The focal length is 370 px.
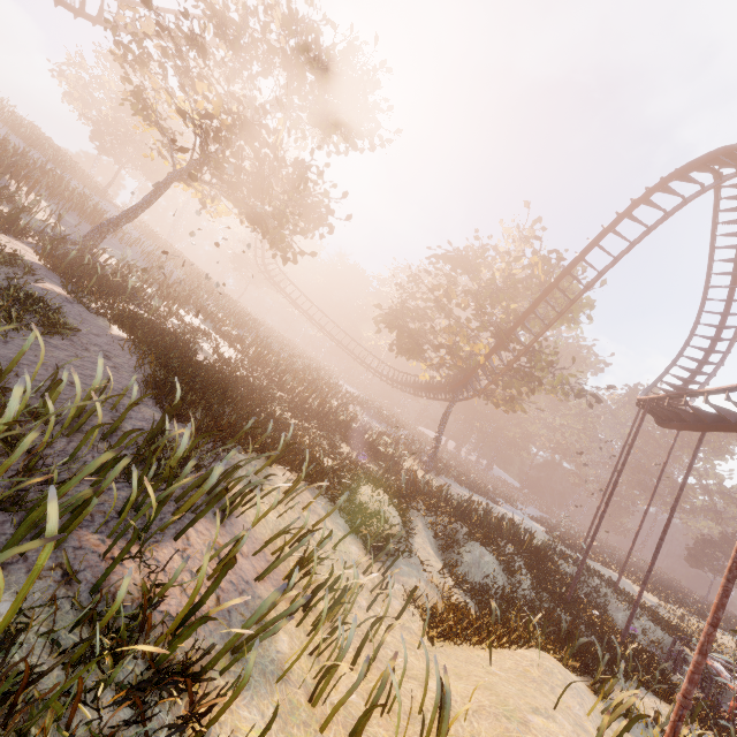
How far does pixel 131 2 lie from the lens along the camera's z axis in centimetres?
2186

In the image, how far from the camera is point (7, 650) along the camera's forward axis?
7.12 feet

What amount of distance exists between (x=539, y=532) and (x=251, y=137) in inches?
1329

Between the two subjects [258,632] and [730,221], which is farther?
[730,221]

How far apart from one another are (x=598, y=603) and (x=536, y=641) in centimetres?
1341

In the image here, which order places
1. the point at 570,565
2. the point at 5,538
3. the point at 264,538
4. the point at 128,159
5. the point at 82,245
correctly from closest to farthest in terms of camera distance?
the point at 5,538
the point at 264,538
the point at 82,245
the point at 570,565
the point at 128,159

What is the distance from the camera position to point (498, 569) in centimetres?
1398

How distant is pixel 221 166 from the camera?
15.2 meters

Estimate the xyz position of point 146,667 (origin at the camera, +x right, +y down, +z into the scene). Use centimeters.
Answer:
(-171, 230, 284)

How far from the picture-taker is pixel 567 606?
14.6 m

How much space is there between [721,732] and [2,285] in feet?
72.6

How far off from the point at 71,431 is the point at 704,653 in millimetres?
10581

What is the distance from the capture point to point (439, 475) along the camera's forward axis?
32.4m

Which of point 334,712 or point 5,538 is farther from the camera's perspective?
point 334,712

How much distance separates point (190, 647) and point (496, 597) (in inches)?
491

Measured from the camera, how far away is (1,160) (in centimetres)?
1716

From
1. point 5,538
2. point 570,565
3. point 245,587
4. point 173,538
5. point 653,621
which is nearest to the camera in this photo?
point 5,538

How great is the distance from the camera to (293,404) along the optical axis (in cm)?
1770

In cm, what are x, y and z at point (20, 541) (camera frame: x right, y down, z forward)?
(-269, 134, 284)

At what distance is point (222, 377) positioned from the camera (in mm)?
12781

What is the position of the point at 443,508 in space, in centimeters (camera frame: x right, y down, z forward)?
(306, 568, 1496)

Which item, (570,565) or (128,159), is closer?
(570,565)

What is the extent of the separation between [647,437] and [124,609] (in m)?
80.7
